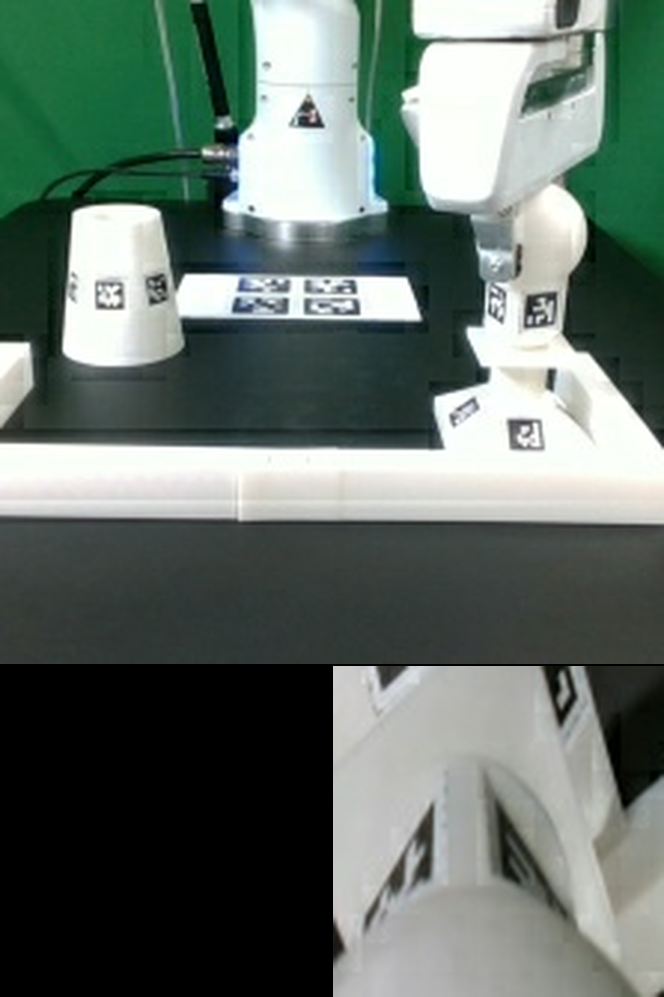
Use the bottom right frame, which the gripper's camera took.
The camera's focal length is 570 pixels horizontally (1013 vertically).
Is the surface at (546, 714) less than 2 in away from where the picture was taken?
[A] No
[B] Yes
A
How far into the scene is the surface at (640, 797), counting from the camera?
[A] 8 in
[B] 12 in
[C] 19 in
A
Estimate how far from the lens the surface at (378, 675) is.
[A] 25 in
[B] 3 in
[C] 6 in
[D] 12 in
C
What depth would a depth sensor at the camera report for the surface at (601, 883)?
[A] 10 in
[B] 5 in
B
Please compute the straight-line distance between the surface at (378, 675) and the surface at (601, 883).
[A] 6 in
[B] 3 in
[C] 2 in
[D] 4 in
B
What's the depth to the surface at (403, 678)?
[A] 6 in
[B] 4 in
A
